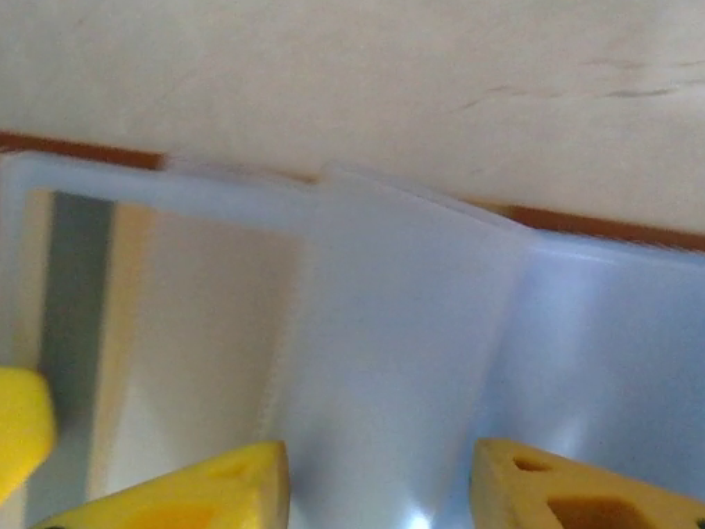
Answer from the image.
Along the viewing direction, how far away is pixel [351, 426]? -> approximately 0.087 m
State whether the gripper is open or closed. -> Open
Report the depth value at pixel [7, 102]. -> approximately 0.105 m
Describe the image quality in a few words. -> Blurry, with some glare
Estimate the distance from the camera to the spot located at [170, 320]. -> approximately 0.106 m
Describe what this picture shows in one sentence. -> Two yellow gripper fingers are over pale, translucent-looking flat surfaces, with a rounded yellow shape at the left edge and a beige surface with dark streaks across the top.
